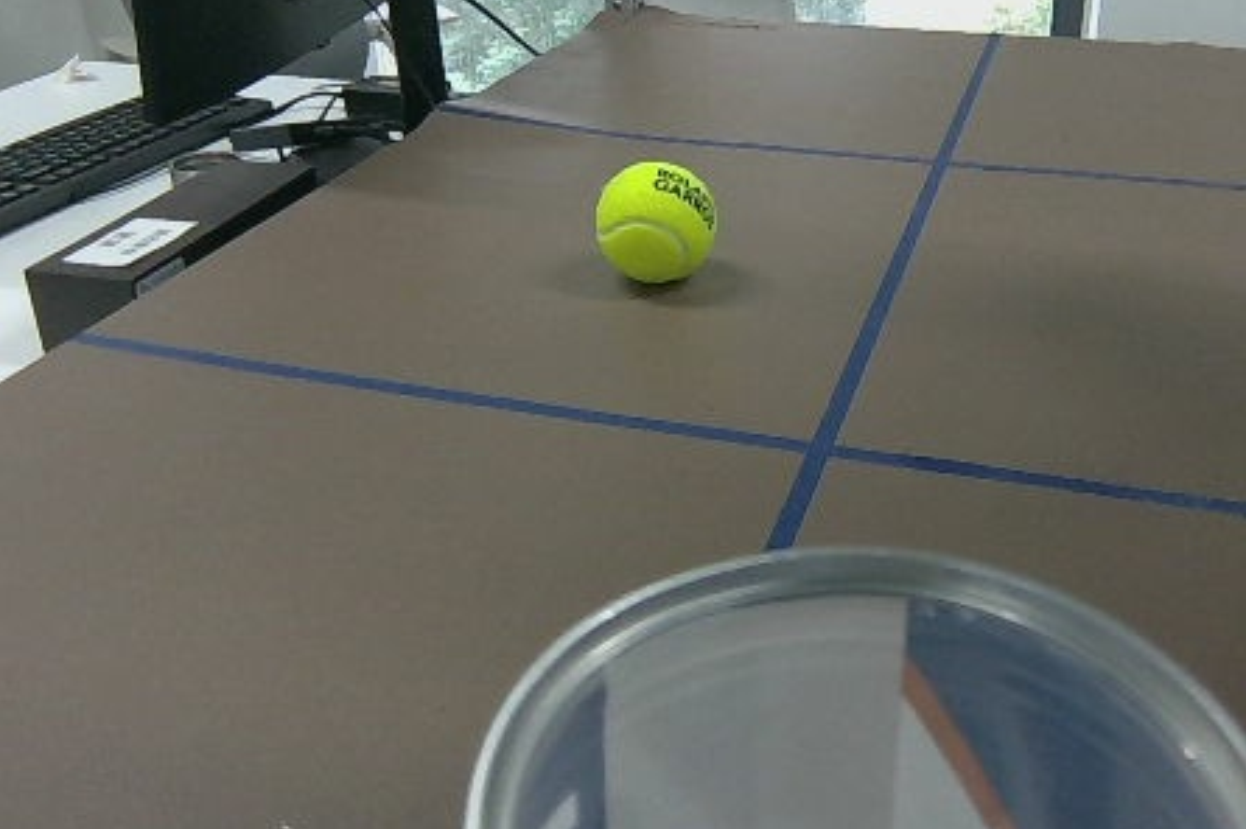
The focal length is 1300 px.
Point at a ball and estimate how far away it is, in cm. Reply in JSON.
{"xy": [656, 208], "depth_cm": 71.1}
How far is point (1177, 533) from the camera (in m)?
0.525
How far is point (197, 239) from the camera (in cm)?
89.3
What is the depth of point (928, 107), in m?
1.052
